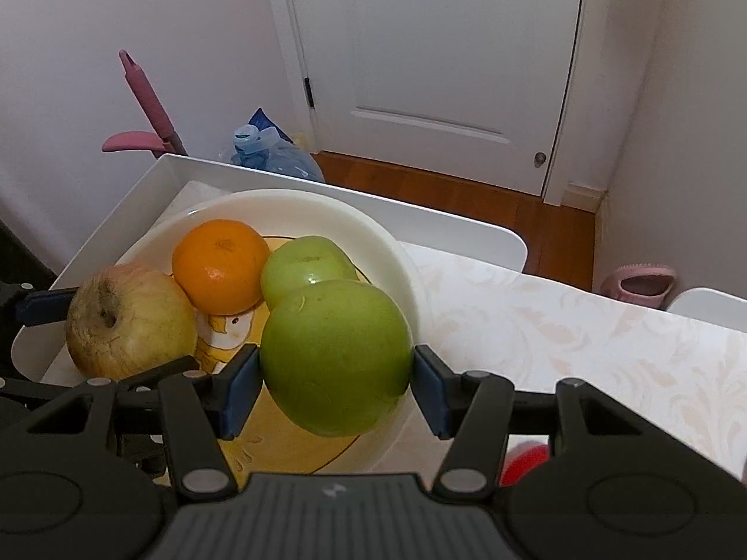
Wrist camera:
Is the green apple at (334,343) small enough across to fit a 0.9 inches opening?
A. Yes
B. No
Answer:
B
